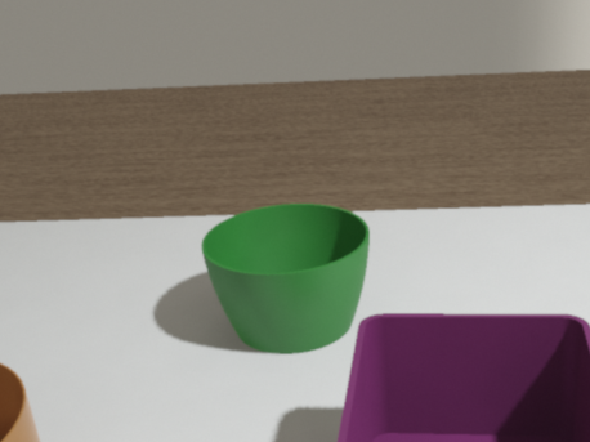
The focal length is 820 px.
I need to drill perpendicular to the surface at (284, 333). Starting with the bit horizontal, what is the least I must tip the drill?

Approximately 16°.

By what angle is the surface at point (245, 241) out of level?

Approximately 80°.

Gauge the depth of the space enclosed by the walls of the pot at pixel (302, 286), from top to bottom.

Approximately 3.5 in.

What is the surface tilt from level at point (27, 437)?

Approximately 90°.

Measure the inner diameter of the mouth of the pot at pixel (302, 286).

Approximately 5.8 in.

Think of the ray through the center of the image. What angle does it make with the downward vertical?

Approximately 67°.

